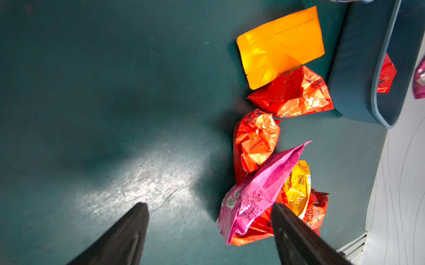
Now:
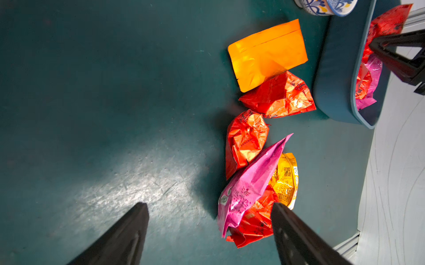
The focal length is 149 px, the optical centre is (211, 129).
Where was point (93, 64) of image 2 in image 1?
[84, 59]
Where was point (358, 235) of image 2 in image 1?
[365, 235]
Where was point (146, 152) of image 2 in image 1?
[146, 157]
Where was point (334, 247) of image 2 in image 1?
[340, 248]
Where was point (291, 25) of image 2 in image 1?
[308, 13]
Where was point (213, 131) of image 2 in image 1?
[219, 132]
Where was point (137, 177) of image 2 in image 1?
[136, 183]
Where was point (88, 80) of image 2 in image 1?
[79, 76]
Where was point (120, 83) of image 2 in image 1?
[116, 80]
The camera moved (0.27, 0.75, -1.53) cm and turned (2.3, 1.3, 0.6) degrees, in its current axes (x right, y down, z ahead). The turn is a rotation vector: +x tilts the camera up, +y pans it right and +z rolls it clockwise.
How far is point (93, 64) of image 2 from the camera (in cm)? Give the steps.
In image 1: (84, 59)
Lens distortion: small
With the camera's turn undone = (84, 59) rotated by (-2.3, -1.3, -0.6) degrees = (80, 66)
Disparity in x = 80 - 93 = -13 px
Pixels from centre = 80 - 211 = -131 px
Depth = (focal length * move right - pixels from centre * move ahead) / disparity = (149 * 0.27 - (-131) * (-1.53)) / (-13) = (40.23 - 200.43) / (-13) = -160.2 / (-13) = 12.3 cm
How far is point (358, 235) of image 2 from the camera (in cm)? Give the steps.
In image 1: (365, 235)
Lens distortion: small, but non-square pixels can throw off triangulation
Depth ≈ 53.8 cm
